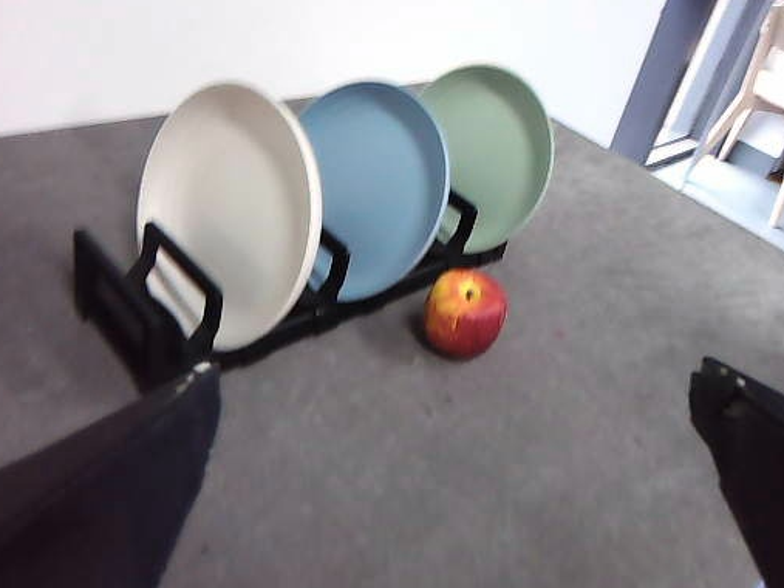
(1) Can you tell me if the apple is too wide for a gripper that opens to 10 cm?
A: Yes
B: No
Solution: B
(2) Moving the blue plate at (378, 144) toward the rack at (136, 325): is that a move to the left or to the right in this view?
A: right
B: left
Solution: B
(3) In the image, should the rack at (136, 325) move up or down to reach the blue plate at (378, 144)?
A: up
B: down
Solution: A
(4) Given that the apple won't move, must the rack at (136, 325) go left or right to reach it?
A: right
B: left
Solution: A
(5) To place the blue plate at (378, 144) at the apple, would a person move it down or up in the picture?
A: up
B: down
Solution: B
